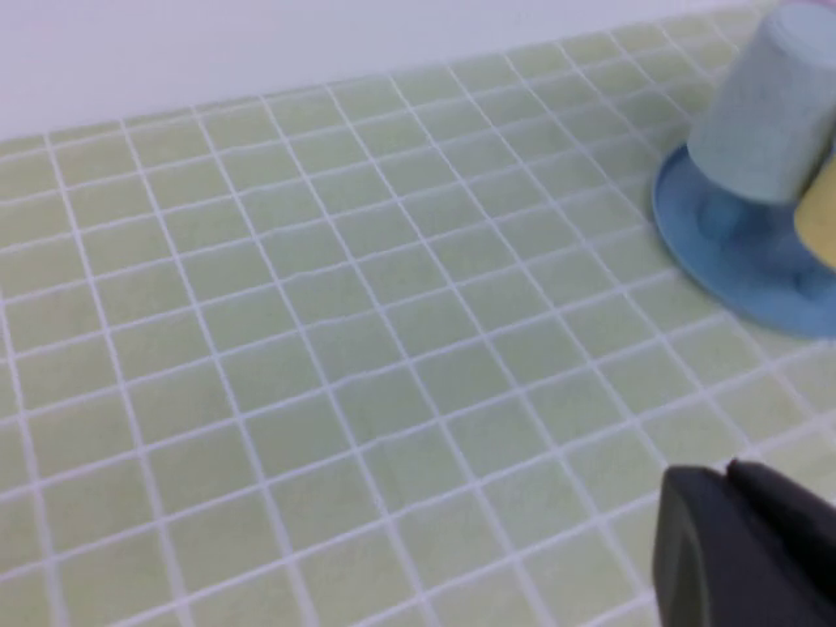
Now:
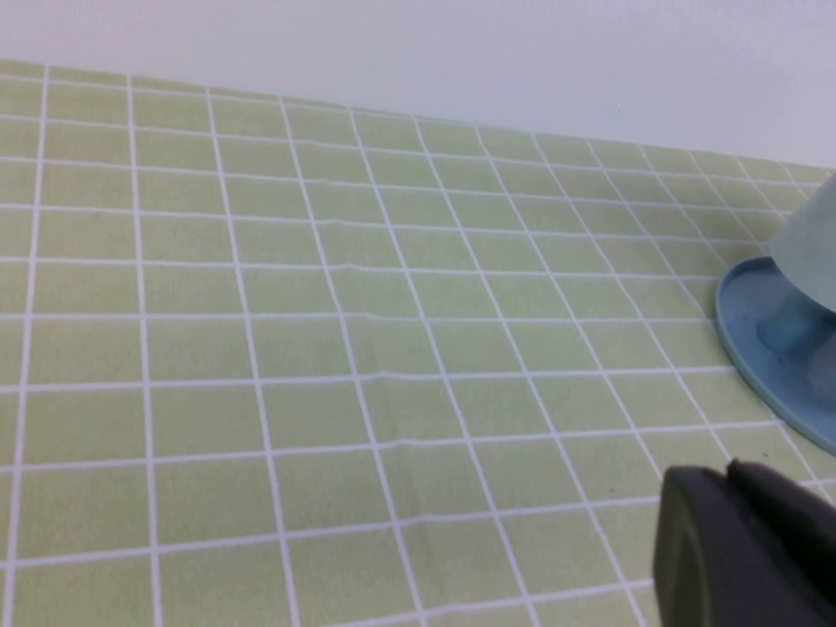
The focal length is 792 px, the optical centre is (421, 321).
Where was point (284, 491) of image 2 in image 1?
[284, 517]
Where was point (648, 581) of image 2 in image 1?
[620, 507]
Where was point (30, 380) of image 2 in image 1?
[41, 475]
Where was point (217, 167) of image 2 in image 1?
[152, 206]
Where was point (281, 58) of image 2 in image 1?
[182, 71]
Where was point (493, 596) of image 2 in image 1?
[484, 560]
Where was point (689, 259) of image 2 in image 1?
[623, 161]
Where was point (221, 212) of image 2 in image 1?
[168, 253]
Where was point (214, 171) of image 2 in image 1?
[151, 211]
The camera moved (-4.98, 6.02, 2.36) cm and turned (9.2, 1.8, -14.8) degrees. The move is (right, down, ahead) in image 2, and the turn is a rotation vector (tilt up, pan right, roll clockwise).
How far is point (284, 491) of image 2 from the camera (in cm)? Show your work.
Same point in image 1: (284, 517)
Lens distortion: small
Without the rotation = (284, 517) rotated by (-9.2, -1.8, 14.8) degrees = (185, 611)
Parallax in y = 611 - 491 = 120 px
Pixels from centre = 611 - 321 = 290 px
Depth = (focal length * move down - pixels from centre * move ahead) / parallax = (792 * 6.02 - 290 * 2.36) / 120 = (4767.84 - 684.4) / 120 = 4083.44 / 120 = 34.0 cm
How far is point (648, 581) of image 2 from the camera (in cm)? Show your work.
Same point in image 1: (620, 507)
Lens distortion: small
Without the rotation = (620, 507) rotated by (-9.2, -1.8, 14.8) degrees = (531, 690)
Parallax in x = 531 - 648 = -117 px
Pixels from centre = 531 - 421 = 110 px
Depth = (focal length * move right - pixels from centre * move ahead) / parallax = (792 * (-4.98) - 110 * 2.36) / (-117) = (-3944.16 - 259.6) / (-117) = -4203.76 / (-117) = 35.9 cm
